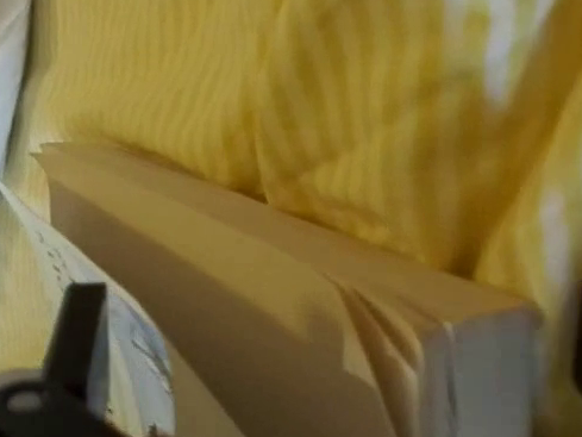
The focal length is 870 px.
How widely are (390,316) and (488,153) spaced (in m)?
0.038

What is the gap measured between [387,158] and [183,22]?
4.58 inches

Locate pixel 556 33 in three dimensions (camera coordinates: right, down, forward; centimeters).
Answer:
(4.5, -3.2, 15.7)

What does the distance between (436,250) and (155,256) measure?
0.082 m

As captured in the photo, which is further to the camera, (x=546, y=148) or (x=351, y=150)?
(x=351, y=150)

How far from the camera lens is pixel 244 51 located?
236 millimetres

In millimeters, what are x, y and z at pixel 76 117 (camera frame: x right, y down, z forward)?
(-84, -40, 335)

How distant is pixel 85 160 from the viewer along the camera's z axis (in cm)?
27.3

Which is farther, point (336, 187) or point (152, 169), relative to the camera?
point (152, 169)

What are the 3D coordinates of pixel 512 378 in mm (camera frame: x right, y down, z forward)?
(39, 29, 163)

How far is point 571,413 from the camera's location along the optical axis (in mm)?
170

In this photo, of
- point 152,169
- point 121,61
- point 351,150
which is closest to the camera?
point 351,150

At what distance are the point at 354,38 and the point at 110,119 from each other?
0.154 m

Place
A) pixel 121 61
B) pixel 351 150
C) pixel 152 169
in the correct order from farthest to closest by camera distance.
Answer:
pixel 121 61
pixel 152 169
pixel 351 150

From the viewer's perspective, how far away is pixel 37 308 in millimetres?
412

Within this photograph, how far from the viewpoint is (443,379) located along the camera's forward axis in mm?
156

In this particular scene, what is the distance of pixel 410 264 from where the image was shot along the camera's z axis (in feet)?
0.588

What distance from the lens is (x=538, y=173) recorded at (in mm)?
163

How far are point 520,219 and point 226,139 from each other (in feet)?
0.333

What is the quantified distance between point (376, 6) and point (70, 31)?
0.703 ft

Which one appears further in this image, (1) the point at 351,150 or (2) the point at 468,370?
(1) the point at 351,150

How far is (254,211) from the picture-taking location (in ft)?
0.696

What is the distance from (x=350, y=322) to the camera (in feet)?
0.548
